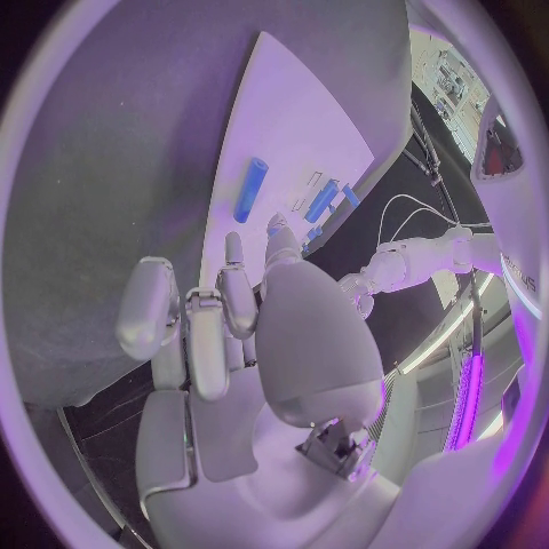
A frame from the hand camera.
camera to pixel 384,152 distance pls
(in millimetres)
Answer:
303 mm
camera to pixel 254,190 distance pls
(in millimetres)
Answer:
118 mm
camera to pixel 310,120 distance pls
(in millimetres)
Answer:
108 mm
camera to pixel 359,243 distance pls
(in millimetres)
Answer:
740 mm
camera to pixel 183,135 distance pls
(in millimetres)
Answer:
66 mm
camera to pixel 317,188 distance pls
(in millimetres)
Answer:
190 mm
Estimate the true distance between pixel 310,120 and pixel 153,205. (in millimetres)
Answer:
138 mm
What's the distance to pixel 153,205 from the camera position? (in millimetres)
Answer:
85 mm
